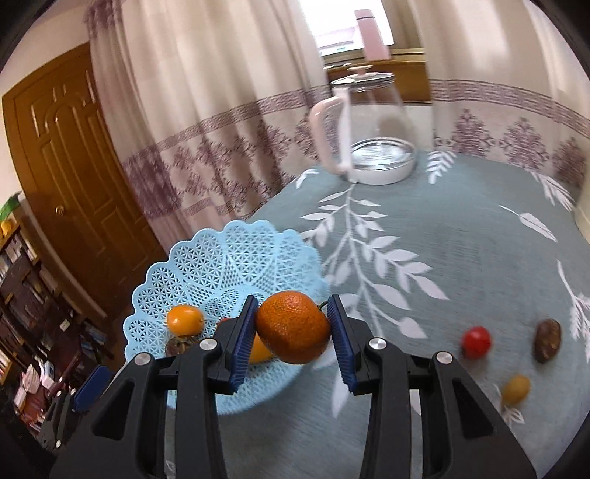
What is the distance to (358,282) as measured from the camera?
23.4cm

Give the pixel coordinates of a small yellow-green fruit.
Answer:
[516, 388]

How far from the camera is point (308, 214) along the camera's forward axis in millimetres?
344

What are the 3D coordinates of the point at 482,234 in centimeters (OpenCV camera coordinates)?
(24.3, -1.1, 21.5)

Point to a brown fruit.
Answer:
(548, 339)

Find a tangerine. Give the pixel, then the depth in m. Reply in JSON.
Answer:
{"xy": [292, 325], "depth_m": 0.098}

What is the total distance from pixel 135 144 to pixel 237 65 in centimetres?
93.0

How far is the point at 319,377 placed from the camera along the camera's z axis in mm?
169

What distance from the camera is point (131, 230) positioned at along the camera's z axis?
1422 mm

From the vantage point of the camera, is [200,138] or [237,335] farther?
[200,138]

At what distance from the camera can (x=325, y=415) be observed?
142mm

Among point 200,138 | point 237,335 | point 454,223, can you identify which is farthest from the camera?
point 200,138

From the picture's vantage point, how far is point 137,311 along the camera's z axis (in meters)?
0.20

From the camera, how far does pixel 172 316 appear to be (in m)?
0.21

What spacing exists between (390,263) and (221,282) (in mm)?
204

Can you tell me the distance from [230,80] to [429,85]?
0.55 metres

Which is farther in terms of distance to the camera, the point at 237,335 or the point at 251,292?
the point at 251,292

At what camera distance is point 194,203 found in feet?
3.83

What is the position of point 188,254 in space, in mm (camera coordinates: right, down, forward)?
(-133, 15, 268)

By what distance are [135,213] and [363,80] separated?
1745mm

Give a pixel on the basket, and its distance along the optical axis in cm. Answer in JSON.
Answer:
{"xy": [207, 258], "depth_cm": 27.6}
